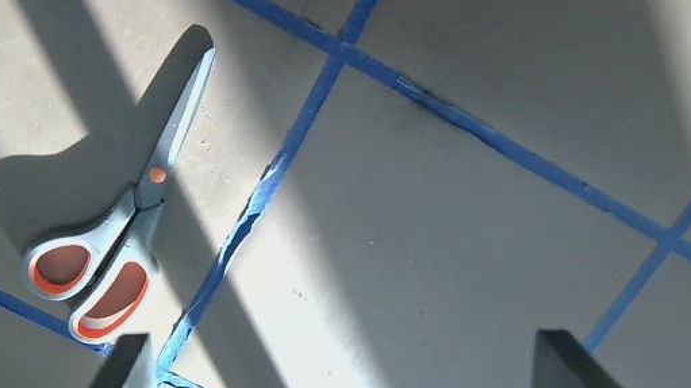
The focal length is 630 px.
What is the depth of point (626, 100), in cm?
36.3
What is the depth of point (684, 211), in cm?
38.3
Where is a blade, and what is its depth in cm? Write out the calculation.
Position in the image: (158, 169)
Opposite edges: (144, 207), (204, 53)
Span in the image = √((204 − 144)² + (207 − 53)²) = 165 px
True span ≈ 9.6 cm
Distance = focal length × true span / span in the image = 630 × 9.6 / 165 = 36.7 cm
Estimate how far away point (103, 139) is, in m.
0.365
